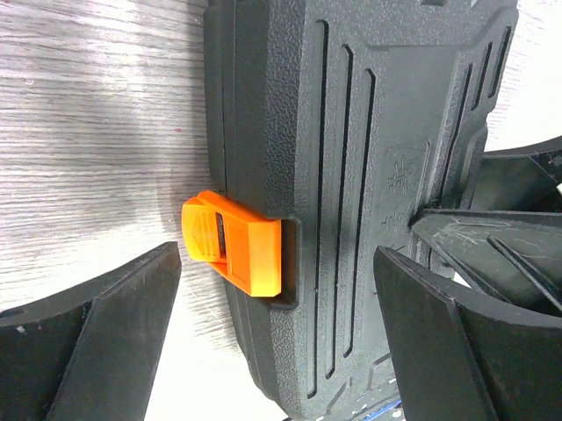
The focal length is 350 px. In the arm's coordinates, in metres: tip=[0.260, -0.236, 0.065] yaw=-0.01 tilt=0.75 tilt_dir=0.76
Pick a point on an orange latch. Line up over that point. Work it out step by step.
Orange latch: at (241, 246)
Spot straight below the gripper: (276, 251)
Error right in the picture ≈ -0.019 m
Error up in the picture ≈ 0.009 m
Picture right, in the arm's axes = (cos(yaw), sin(yaw)) = (cos(-0.01), sin(-0.01)) = (1.000, -0.010)
Picture up, in the arm's axes = (-sin(yaw), cos(yaw)) = (0.010, 1.000)
Move = error right × picture right + error up × picture up = -0.019 × (1.000, -0.010) + 0.009 × (0.010, 1.000) = (-0.019, 0.009) m
Target = tip + move = (0.260, -0.236) + (-0.019, 0.009) = (0.241, -0.227) m
Distance to move = √((-0.019)² + 0.009²) = 0.021 m
Lined up before the move (within 0.02 m)? 0.021 ≥ 0.02, so no
